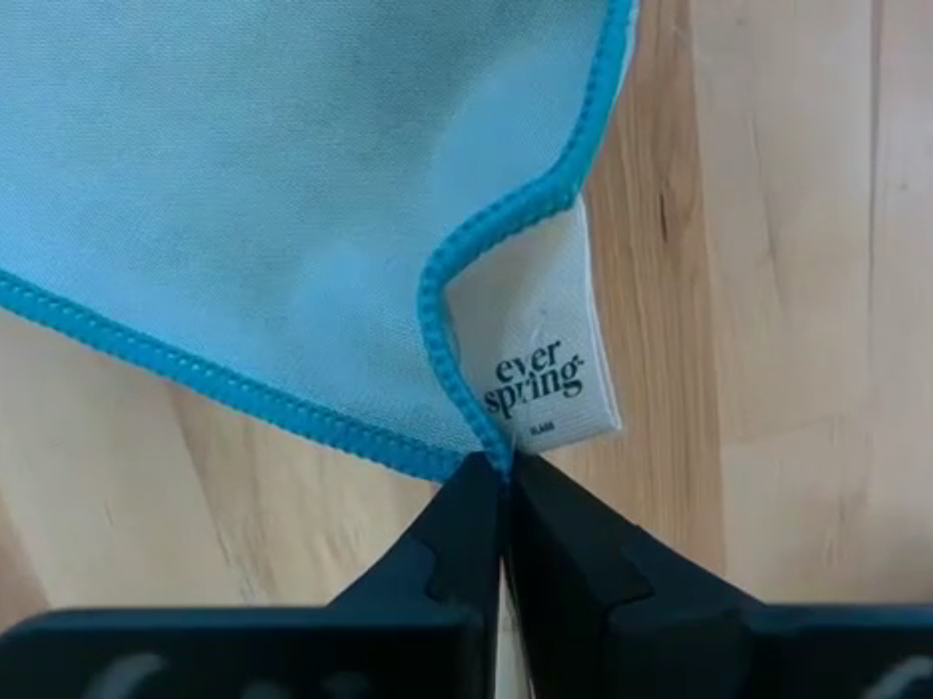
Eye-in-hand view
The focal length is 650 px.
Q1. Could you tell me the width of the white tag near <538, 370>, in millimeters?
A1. 25 mm

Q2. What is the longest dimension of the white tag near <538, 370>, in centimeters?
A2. 3.8 cm

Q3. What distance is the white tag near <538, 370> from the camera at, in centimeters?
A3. 11.0 cm

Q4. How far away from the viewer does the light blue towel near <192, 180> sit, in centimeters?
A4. 13.5 cm

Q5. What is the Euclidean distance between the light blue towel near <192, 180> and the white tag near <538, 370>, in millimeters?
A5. 83 mm

